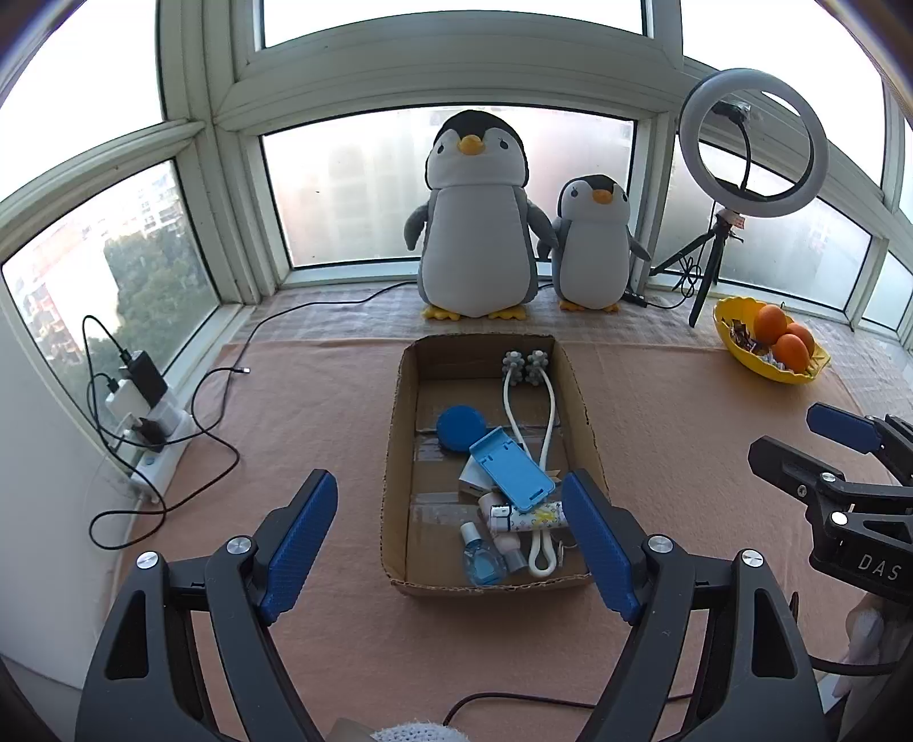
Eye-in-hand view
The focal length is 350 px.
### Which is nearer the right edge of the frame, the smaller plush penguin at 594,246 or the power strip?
the smaller plush penguin

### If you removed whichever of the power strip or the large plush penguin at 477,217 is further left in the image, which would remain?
the large plush penguin

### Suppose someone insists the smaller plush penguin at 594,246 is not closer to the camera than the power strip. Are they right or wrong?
right

